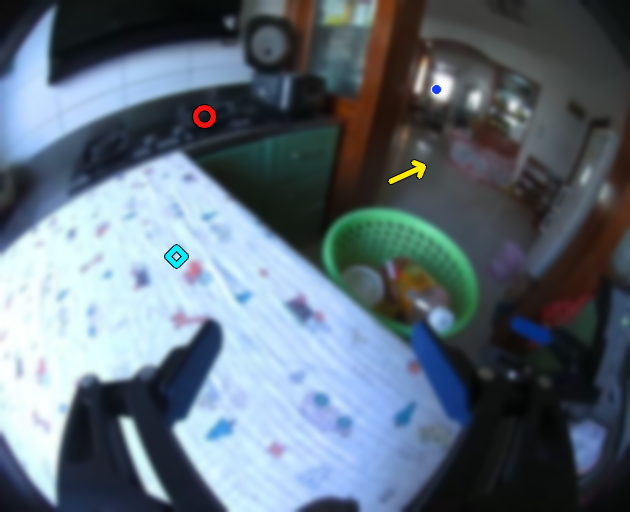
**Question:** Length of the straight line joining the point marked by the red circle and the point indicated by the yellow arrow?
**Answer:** 280.9 cm

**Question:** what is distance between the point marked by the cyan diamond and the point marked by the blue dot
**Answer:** 585.0 cm

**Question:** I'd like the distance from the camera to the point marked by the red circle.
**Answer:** 76.1 cm

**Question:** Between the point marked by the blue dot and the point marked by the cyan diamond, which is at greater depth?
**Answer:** The point marked by the blue dot

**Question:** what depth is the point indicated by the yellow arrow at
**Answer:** 281.4 cm

